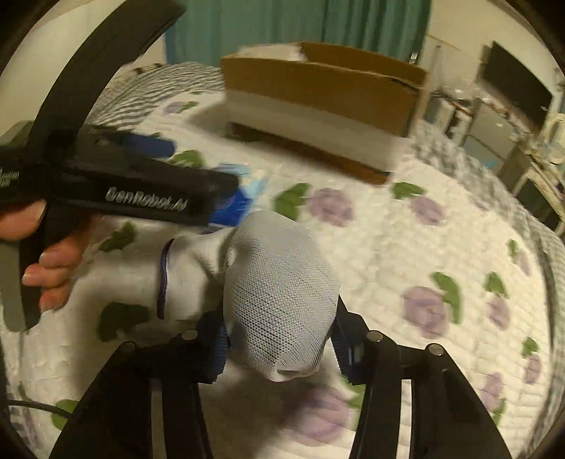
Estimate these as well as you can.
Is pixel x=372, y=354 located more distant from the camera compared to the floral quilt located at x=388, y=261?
No
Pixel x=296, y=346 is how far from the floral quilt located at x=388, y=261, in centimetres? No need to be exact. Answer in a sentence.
A string stretched from the floral quilt located at x=388, y=261 to pixel x=296, y=346 would measure 11 centimetres.
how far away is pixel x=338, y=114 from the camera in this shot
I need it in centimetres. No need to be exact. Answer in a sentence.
From the lens, pixel x=338, y=114 is about 16 centimetres away.
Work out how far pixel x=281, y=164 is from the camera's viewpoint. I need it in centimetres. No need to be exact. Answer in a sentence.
The estimated depth of pixel x=281, y=164 from the camera is 22 centimetres.
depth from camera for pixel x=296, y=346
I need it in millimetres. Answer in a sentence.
The distance between the lens and pixel x=296, y=346 is 82 millimetres.
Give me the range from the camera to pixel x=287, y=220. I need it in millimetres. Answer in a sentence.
Pixel x=287, y=220 is at a depth of 117 millimetres.
